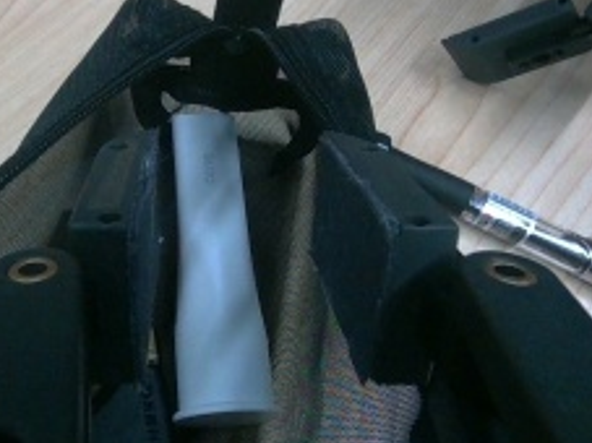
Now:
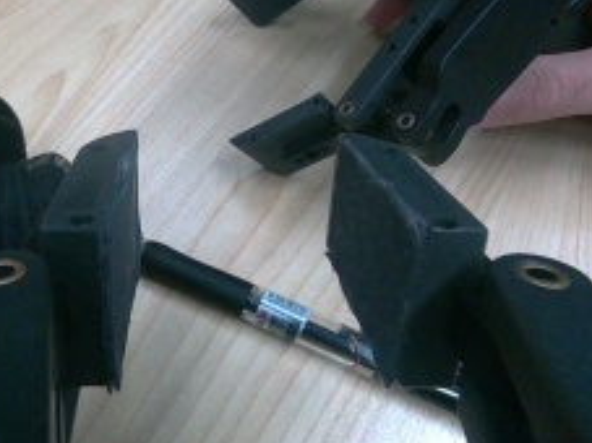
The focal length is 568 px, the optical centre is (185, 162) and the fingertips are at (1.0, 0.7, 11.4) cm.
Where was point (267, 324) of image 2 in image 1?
[490, 226]
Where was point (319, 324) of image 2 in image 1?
[546, 229]
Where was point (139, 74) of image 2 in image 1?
out of view
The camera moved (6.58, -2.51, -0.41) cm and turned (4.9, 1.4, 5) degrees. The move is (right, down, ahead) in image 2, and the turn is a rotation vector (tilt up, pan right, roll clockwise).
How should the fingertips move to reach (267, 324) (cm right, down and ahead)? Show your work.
In image 1: (490, 226)
Lens distortion: small
Without the rotation = (490, 226) rotated by (-4.9, -1.4, -5) degrees = (482, 248)
Parallax in x = 482 - 267 = 215 px
Pixels from centre = 482 - 185 = 297 px
Depth = (focal length * move right - pixels from centre * move ahead) / parallax = (568 * 6.58 - 297 * (-0.41)) / 215 = (3737.44 - (-121.77)) / 215 = 3859.21 / 215 = 17.9 cm
Right of the camera = (x - centre x) * depth / focal length = (267 - 185) * 17.9 / 568 = 2.6 cm
Down from the camera = (y - centre y) * depth / focal length = (324 - 162) * 17.9 / 568 = 5.1 cm
From the fingertips = (right, down, depth) - fingertips = (2.6, 5.1, 17.9) - (1.0, 0.7, 11.4) = (1.6, 4.4, 6.5) cm
Would closing now pinch that exact spot? no
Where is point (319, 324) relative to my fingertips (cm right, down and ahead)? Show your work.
In image 1: (546, 229)
Lens distortion: small
Without the rotation = (546, 229) rotated by (-4.9, -1.4, -5) degrees = (537, 246)
Parallax in x = 537 - 319 = 218 px
Pixels from centre = 537 - 185 = 352 px
Depth = (focal length * move right - pixels from centre * move ahead) / parallax = (568 * 6.58 - 352 * (-0.41)) / 218 = (3737.44 - (-144.32)) / 218 = 3881.76 / 218 = 17.8 cm
Right of the camera = (x - centre x) * depth / focal length = (319 - 185) * 17.8 / 568 = 4.2 cm
Down from the camera = (y - centre y) * depth / focal length = (324 - 162) * 17.8 / 568 = 5.1 cm
From the fingertips = (right, down, depth) - fingertips = (4.2, 5.1, 17.8) - (1.0, 0.7, 11.4) = (3.2, 4.4, 6.4) cm
Would closing now pinch that exact spot? no
